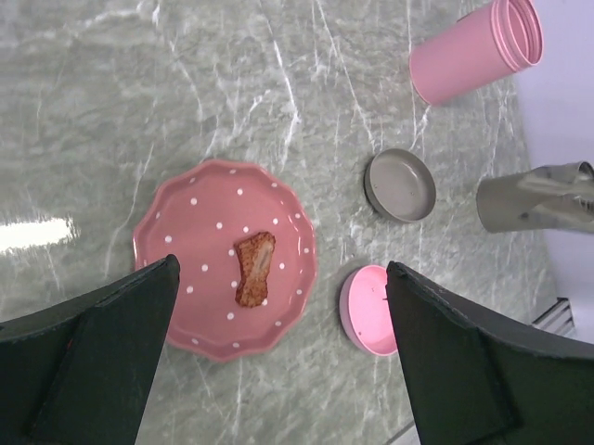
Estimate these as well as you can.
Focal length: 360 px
From the wrist camera view, how far is the pink dotted plate at 224,201 from the fingertips?
1) 23.7 cm 2) 34.8 cm
Answer: 1
